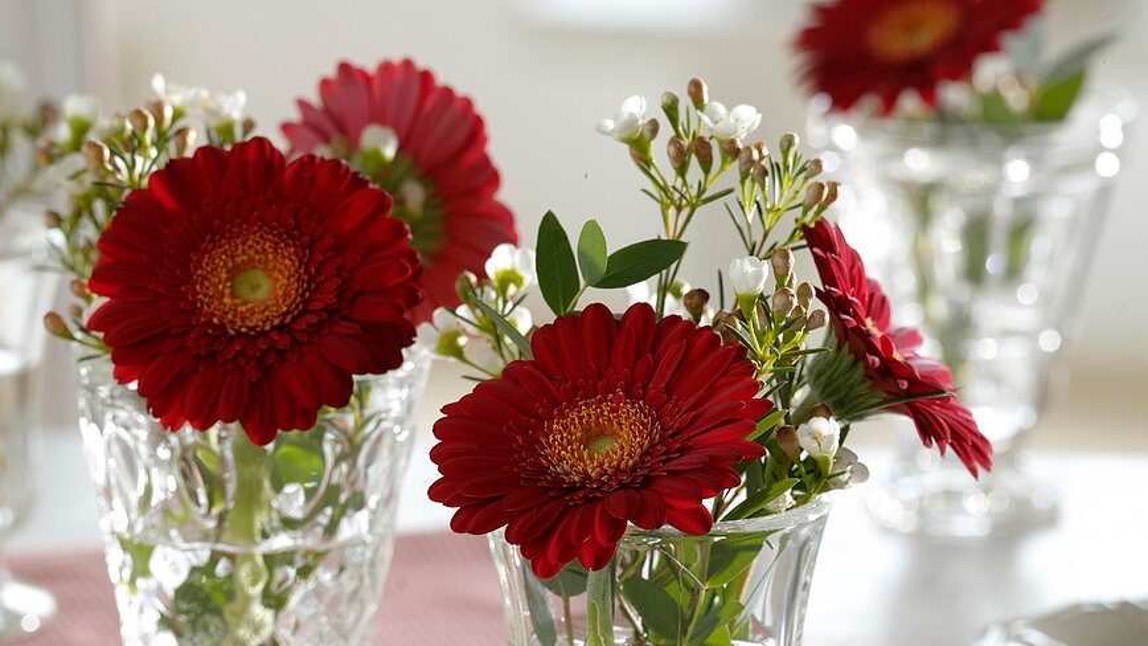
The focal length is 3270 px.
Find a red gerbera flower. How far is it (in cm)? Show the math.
Position in the image: (599, 436)
Opposite edges: (434, 499), (751, 377)
Span in pixels = √((751 - 434)² + (499 - 377)²) = 340 px
Actual span ≈ 8.5 cm
Depth = focal length · actual span / span in pixels = 3270 · 8.5 / 340 = 81.8 cm
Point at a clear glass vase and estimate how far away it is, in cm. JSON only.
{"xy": [249, 614], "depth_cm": 98.2}
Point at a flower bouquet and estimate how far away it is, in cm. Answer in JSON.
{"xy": [668, 532], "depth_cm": 85.0}
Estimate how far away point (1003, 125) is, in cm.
137.6
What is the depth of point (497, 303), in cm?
89.1
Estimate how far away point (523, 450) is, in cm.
82.9
